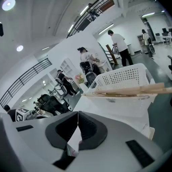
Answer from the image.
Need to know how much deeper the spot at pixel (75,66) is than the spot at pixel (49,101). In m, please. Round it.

Approx. 1.8 m

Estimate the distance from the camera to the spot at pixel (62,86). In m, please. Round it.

Approx. 2.4 m

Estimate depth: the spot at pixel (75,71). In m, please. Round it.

Approx. 2.8 m

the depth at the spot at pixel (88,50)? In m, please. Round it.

Approx. 1.8 m

